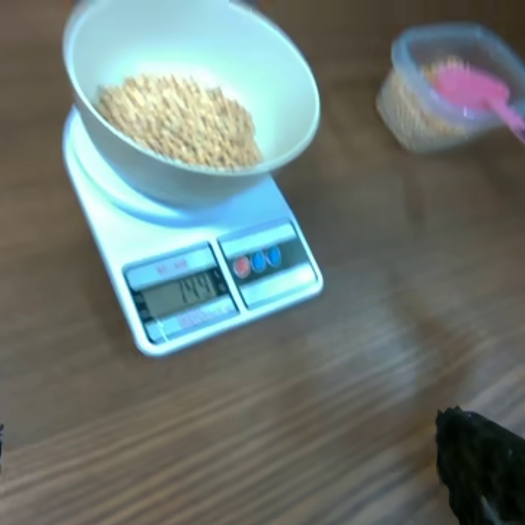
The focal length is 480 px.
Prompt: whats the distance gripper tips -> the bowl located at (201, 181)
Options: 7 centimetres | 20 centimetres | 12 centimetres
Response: 20 centimetres

